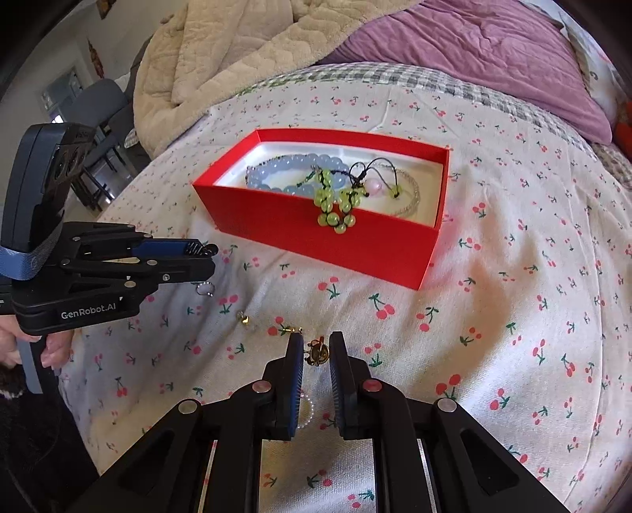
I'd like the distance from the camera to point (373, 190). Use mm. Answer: ~153 mm
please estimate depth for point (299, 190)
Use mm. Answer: ~154 mm
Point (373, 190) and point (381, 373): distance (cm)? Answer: ~11.5 cm
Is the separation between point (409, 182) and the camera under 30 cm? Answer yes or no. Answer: yes
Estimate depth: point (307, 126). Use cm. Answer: ~26.9 cm
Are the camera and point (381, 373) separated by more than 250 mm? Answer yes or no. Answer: no
